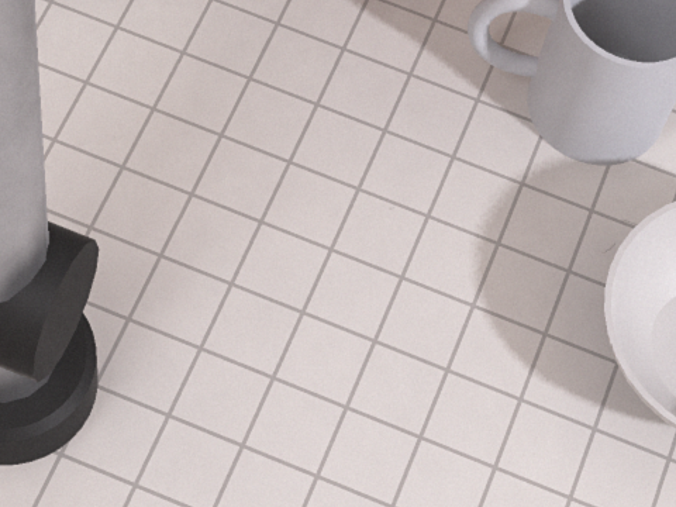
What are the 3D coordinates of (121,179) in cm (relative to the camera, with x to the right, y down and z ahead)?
(-10.0, -3.4, 83.2)

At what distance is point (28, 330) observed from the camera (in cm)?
66.1

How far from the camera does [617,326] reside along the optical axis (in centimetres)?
79.5

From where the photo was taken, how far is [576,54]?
31.44 inches

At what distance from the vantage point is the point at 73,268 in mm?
672

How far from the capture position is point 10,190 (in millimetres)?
599

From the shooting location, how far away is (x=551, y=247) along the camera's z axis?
837 mm

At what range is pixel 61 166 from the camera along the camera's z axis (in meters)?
0.83

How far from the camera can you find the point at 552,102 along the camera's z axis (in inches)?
33.01

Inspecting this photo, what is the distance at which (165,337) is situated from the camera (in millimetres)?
798
